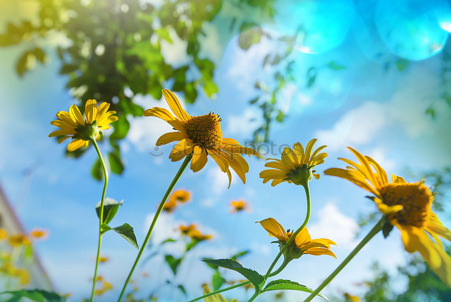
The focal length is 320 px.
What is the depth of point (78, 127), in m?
0.19
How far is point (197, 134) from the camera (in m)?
0.17
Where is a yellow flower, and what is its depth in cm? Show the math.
Location: (200, 139)
Endpoints: (151, 108), (247, 170)
Span in pixels = sqrt((247 - 151)^2 + (170 - 108)^2) = 114 px
Actual span ≈ 6.2 cm
Distance from the camera = focal length * actual span / span in pixels = 320 * 6.2 / 114 = 17.4 cm
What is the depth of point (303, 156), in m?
0.17
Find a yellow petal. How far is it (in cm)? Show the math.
Location: (175, 105)
Endpoints: (163, 89), (186, 120)
Span in pixels = sqrt((186 - 163)^2 + (120 - 89)^2) = 39 px
Actual span ≈ 2.2 cm
Distance from the camera = focal length * actual span / span in pixels = 320 * 2.2 / 39 = 18.1 cm
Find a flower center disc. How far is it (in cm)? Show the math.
Location: (409, 202)
Endpoints: (385, 185), (429, 216)
Span in pixels = sqrt((429 - 385)^2 + (216 - 185)^2) = 54 px
Actual span ≈ 2.2 cm
Distance from the camera = focal length * actual span / span in pixels = 320 * 2.2 / 54 = 13.0 cm
